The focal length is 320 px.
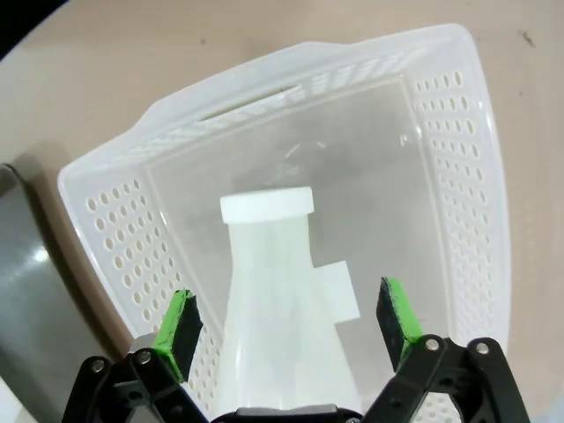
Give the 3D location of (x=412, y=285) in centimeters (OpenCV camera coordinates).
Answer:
(9.7, 4.9, 22.3)

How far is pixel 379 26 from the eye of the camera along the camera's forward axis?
0.563ft

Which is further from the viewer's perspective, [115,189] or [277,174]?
[277,174]

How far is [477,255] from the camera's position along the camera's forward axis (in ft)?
0.536

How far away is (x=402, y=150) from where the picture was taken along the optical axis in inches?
7.66

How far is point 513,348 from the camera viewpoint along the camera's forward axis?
0.785 feet

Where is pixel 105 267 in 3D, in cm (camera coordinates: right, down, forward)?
(-9.6, 2.6, 15.3)

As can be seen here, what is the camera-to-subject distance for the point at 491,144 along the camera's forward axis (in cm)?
11.8

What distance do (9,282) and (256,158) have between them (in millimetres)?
306

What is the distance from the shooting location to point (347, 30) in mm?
174

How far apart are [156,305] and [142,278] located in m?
0.020

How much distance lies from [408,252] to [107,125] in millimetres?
235

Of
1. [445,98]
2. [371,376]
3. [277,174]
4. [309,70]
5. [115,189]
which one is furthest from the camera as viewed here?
[371,376]

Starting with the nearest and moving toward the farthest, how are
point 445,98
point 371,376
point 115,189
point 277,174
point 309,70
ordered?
1. point 309,70
2. point 445,98
3. point 115,189
4. point 277,174
5. point 371,376

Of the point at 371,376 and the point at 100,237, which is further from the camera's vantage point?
the point at 371,376

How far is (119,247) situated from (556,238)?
0.334 meters

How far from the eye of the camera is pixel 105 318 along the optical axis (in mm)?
256

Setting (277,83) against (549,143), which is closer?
(277,83)

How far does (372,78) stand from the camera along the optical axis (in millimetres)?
179

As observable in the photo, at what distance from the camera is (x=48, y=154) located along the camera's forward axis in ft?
0.690

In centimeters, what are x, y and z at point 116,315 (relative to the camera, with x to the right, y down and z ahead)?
(-15.0, 8.6, 25.3)

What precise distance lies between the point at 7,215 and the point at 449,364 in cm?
35.2

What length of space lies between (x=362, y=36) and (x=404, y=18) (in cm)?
3.3
